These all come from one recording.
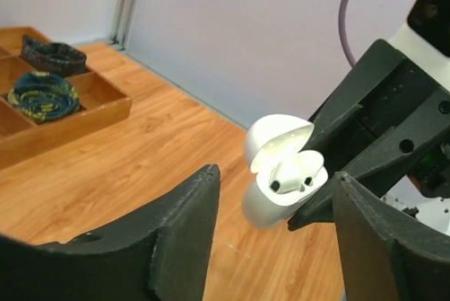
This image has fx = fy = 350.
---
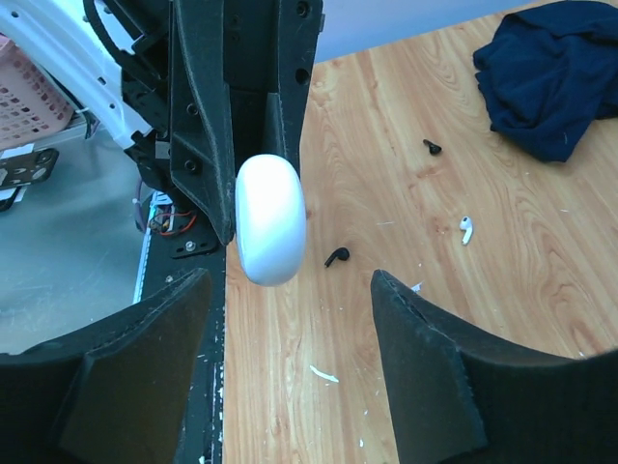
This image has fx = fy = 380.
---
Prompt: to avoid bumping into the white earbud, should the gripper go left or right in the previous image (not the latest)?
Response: Left.

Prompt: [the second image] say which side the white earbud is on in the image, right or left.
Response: Right.

